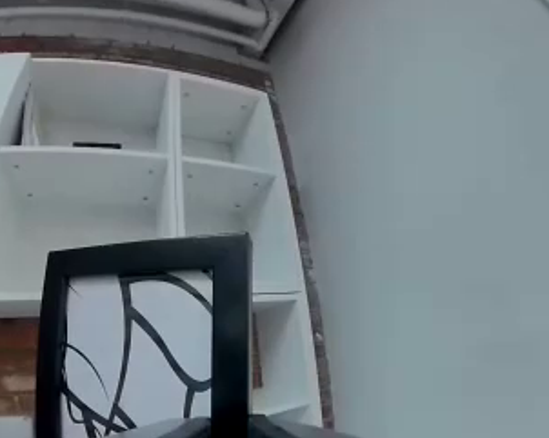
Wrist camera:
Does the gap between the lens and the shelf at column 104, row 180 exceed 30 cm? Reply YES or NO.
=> YES
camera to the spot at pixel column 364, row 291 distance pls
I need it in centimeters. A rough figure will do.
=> 89 cm
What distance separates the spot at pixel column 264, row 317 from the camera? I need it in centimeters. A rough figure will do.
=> 74 cm
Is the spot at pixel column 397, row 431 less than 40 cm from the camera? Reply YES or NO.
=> NO
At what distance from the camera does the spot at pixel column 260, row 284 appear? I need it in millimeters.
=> 611 mm
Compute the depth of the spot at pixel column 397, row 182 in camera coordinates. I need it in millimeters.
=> 858 mm
